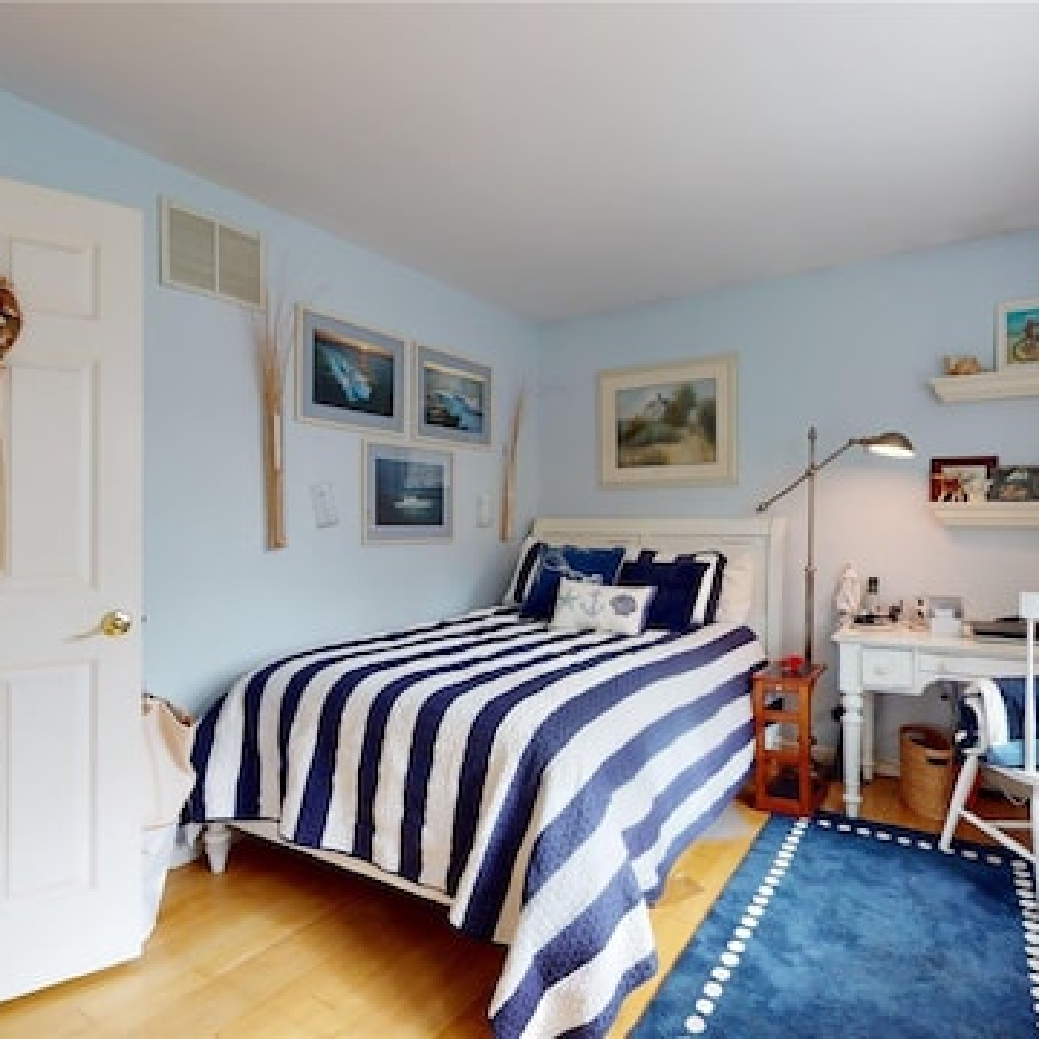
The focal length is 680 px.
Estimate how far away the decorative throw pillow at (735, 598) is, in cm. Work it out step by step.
Opposite edges: (749, 554), (737, 625)
True size ≈ 34.2 cm
Apparent size = √((749 − 737)² + (625 − 554)²) = 72 px
Depth = focal length × true size / apparent size = 680 × 34.2 / 72 = 323.0 cm
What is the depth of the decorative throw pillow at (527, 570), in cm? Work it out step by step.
Opposite edges: (537, 537), (507, 606)
True size ≈ 40.9 cm
Apparent size = √((537 − 507)² + (606 − 537)²) = 75 px
Depth = focal length × true size / apparent size = 680 × 40.9 / 75 = 370.8 cm
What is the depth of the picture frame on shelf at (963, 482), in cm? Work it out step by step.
Opposite edges: (929, 472), (994, 472)
True size ≈ 29.0 cm
Apparent size = 994 − 929 = 65 px
Depth = focal length × true size / apparent size = 680 × 29.0 / 65 = 303.4 cm
